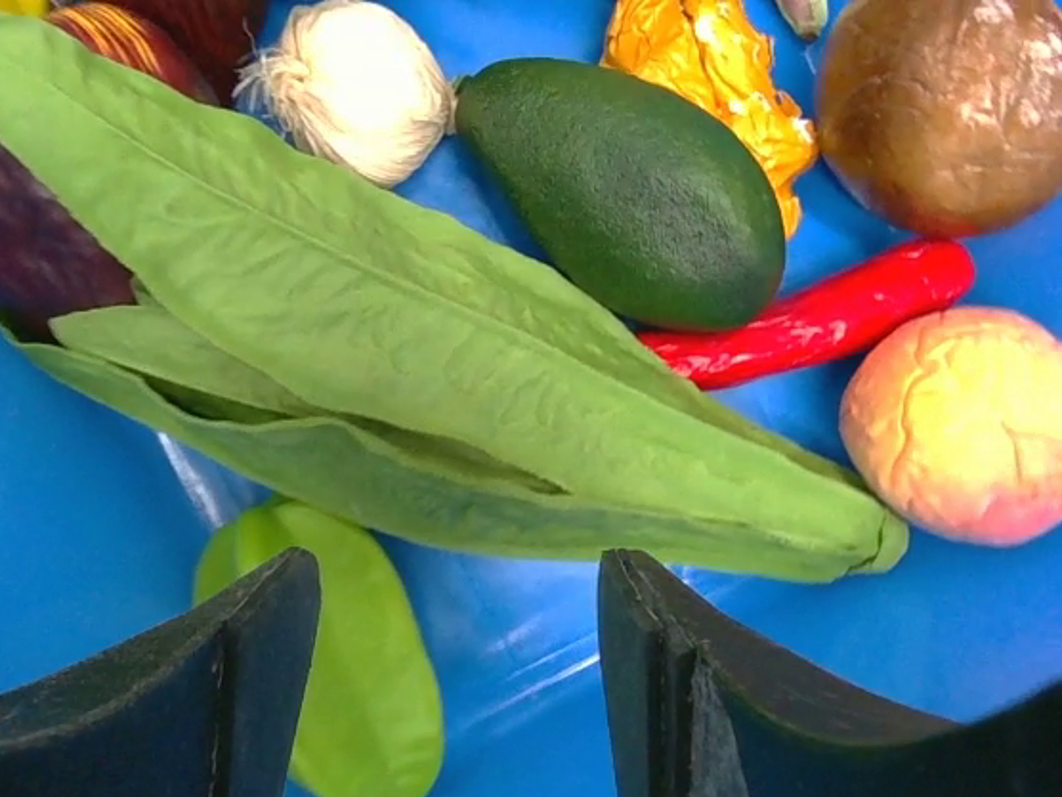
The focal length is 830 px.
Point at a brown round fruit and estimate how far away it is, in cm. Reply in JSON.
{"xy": [954, 85], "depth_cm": 20.3}
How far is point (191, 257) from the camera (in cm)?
17.8
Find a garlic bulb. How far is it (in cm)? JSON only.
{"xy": [350, 86], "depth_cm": 20.6}
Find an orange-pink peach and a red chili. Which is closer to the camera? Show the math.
Orange-pink peach: at (969, 425), depth ≈ 21.5 cm
Red chili: at (841, 314), depth ≈ 24.2 cm
Compare the depths: 21.5 < 24.2
Closer: orange-pink peach
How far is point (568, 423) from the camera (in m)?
0.21
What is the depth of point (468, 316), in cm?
19.8
